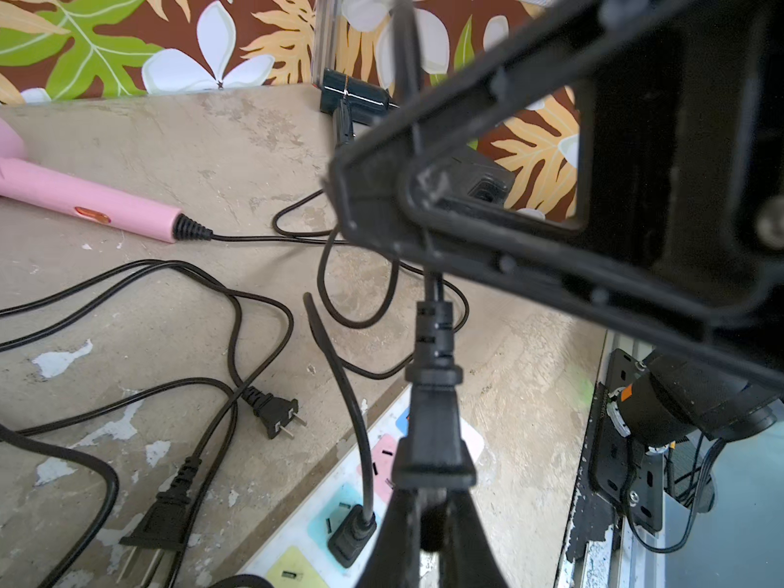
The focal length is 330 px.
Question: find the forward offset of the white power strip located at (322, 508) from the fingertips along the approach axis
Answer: 6 cm

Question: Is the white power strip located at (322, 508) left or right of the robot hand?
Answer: left

